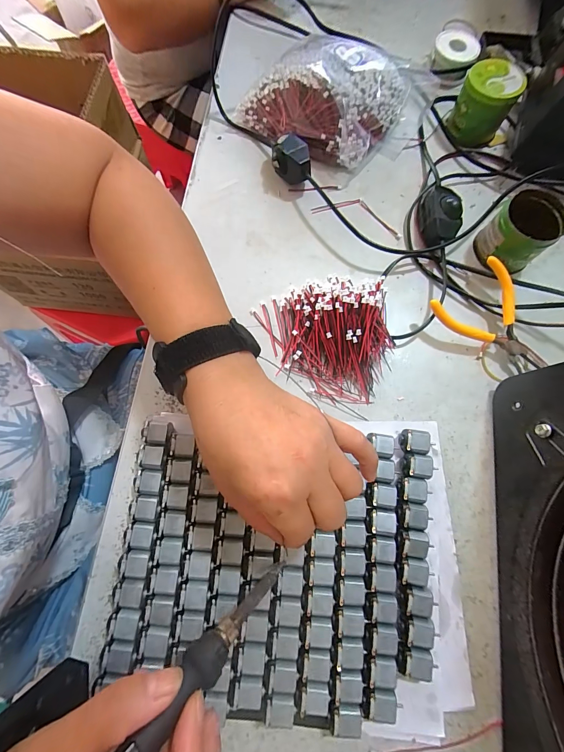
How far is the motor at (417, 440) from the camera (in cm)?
27.8
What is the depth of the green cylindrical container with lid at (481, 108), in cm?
35.4
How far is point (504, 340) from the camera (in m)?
0.29
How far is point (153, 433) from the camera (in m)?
0.27
